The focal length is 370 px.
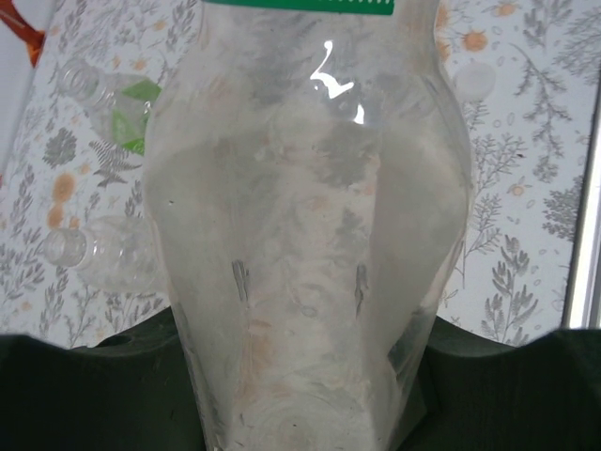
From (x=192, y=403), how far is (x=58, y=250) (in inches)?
9.07

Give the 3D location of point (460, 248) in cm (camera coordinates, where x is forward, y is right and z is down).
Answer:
(31.7, 14.2, 1.9)

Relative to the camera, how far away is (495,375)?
4.5 cm

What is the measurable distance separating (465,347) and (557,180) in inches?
11.74

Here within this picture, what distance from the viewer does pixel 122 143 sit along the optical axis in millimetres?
334

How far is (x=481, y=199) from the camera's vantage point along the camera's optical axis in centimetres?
31.5

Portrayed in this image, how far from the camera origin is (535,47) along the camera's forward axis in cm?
32.0

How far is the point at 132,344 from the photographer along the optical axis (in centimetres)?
7.1

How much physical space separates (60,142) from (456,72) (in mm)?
508

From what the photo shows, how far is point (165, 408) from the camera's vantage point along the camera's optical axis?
6.5 cm

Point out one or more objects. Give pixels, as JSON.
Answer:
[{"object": "green band", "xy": [299, 5]}]

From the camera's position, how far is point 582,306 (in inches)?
10.96

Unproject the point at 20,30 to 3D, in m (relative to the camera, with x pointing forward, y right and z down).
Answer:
(0.564, -0.428, -0.302)

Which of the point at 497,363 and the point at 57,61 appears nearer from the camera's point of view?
the point at 497,363

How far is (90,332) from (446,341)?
1.531ft

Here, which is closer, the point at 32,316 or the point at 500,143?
the point at 500,143

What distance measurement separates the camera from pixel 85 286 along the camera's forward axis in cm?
45.0
